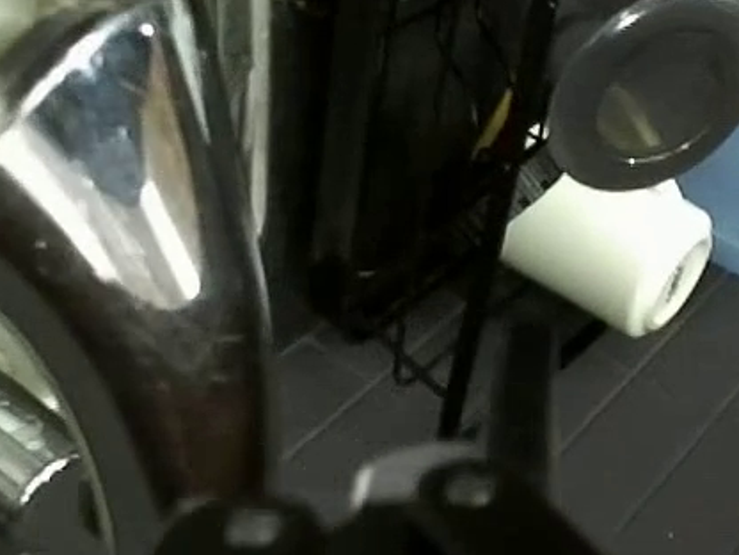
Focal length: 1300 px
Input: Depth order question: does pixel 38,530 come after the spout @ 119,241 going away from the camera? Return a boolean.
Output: True
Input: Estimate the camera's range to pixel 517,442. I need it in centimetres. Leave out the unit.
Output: 13.0
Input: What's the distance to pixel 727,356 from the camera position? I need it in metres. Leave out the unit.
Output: 0.677
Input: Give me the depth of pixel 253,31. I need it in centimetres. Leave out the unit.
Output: 49.1
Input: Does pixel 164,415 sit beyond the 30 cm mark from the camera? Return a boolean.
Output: False
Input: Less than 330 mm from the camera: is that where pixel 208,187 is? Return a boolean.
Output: True
